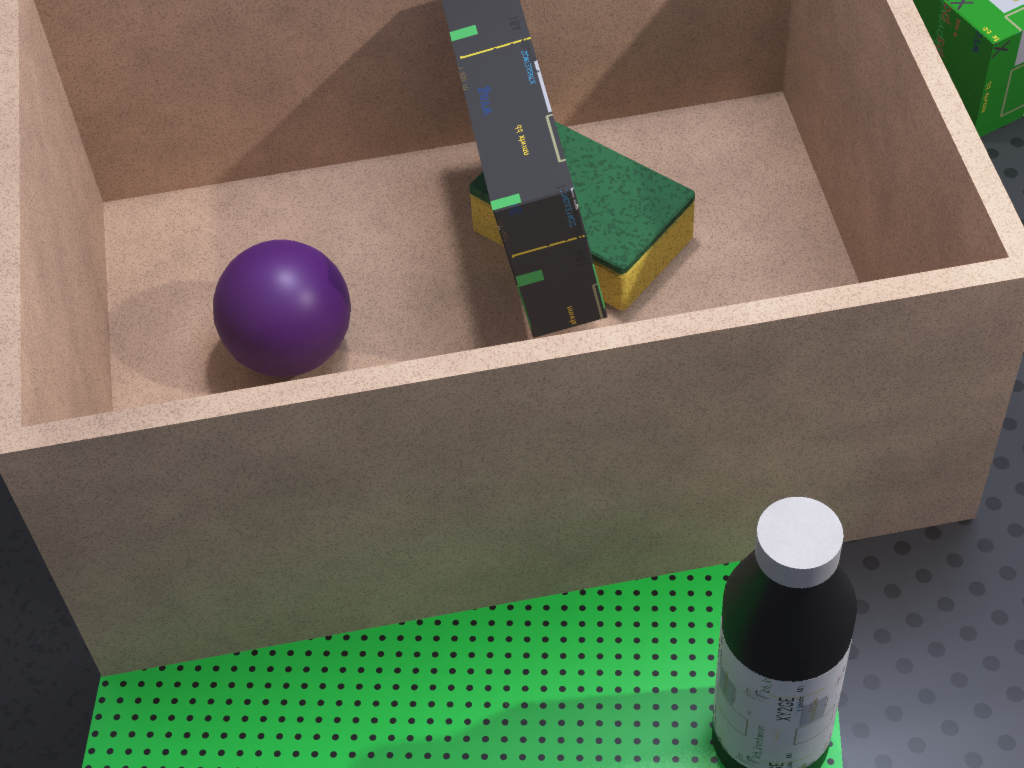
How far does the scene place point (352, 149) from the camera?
948 millimetres

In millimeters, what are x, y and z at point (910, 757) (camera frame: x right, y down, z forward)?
(166, 156, 729)

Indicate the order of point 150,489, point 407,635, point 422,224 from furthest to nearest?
point 422,224 > point 407,635 > point 150,489

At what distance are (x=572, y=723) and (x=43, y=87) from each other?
0.383m

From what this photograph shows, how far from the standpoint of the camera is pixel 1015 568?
2.565ft

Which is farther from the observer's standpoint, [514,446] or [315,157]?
[315,157]

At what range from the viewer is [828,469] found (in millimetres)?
745

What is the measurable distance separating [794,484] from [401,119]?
0.320 m

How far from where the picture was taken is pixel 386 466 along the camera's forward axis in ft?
2.251

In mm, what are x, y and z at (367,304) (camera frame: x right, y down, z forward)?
(-74, -41, 892)

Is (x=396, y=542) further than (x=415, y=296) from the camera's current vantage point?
No

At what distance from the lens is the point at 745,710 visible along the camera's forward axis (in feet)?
2.225

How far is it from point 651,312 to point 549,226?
125 millimetres

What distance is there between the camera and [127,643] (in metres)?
0.754

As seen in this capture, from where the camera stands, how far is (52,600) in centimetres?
186.6

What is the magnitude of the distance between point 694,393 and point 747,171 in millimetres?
282

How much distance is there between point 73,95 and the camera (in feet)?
2.902
